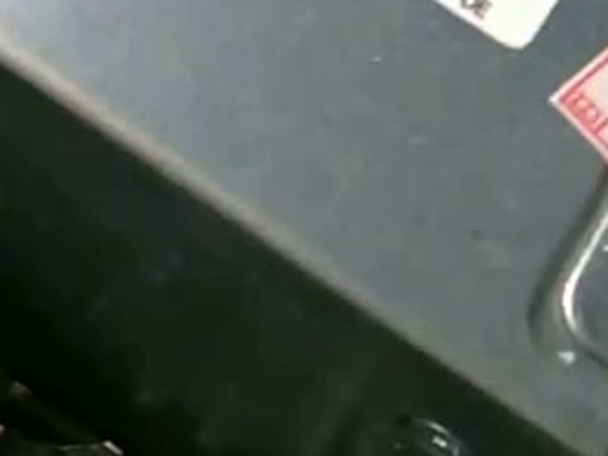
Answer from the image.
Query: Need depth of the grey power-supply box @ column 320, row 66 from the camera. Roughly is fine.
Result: 5 cm
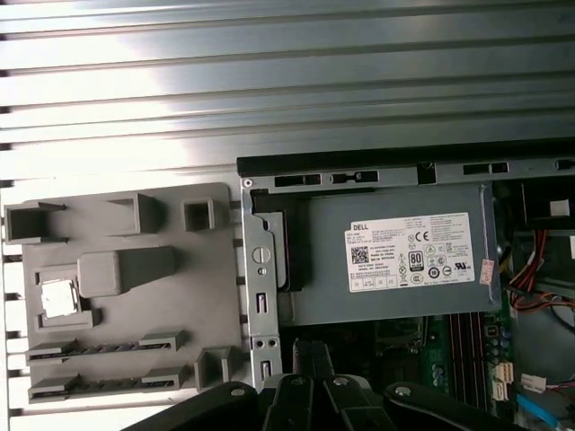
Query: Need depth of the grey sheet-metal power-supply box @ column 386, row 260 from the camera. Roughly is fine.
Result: 21 cm
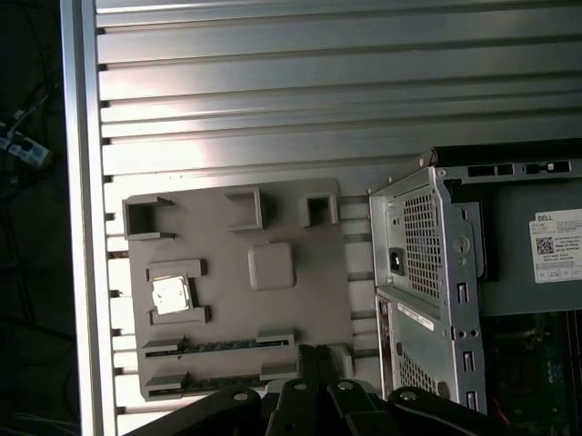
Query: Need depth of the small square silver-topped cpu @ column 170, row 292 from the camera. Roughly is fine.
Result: 35 cm
